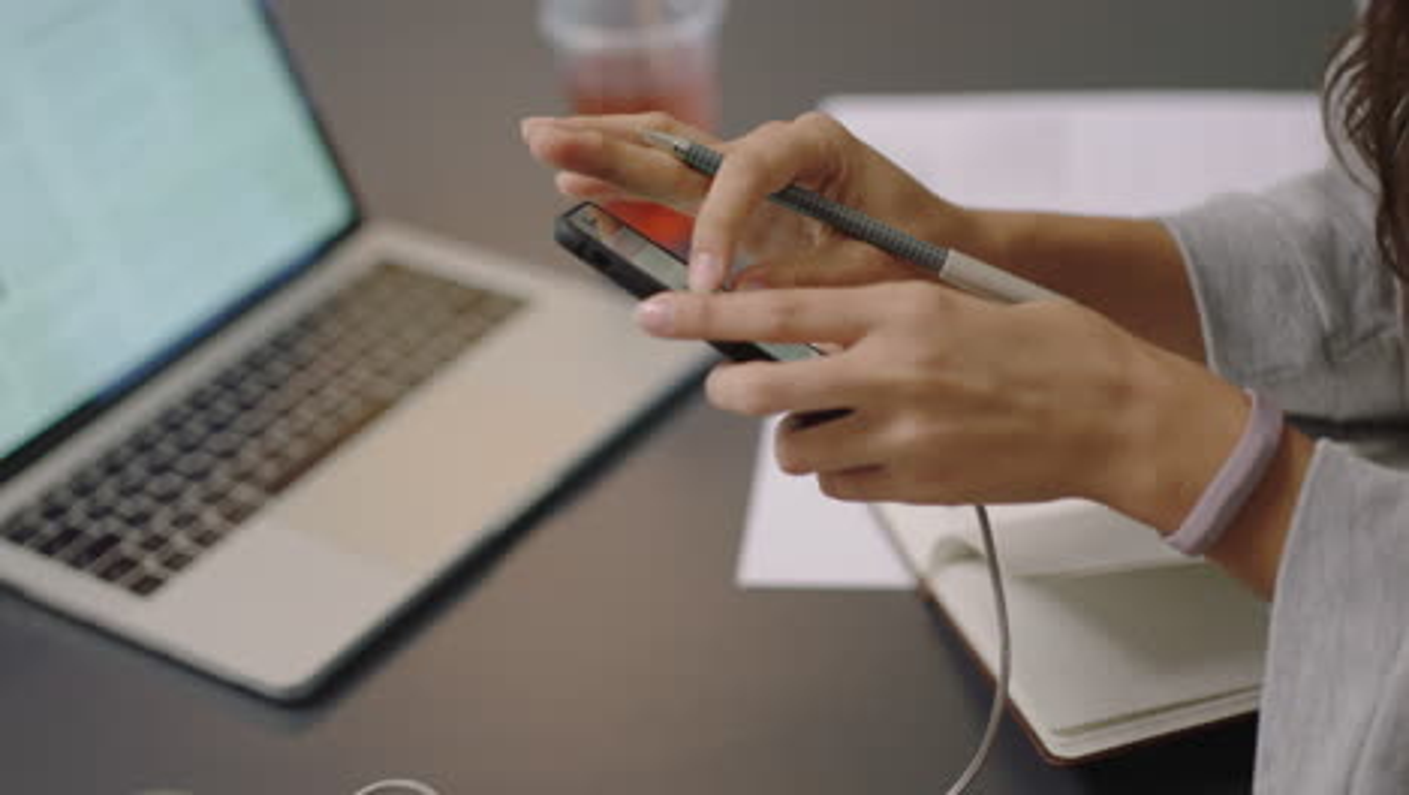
max dimension of the stylus pen located at (871, 230): 0.133 m
the stylus pen located at (871, 230) width (real): 0.007 m
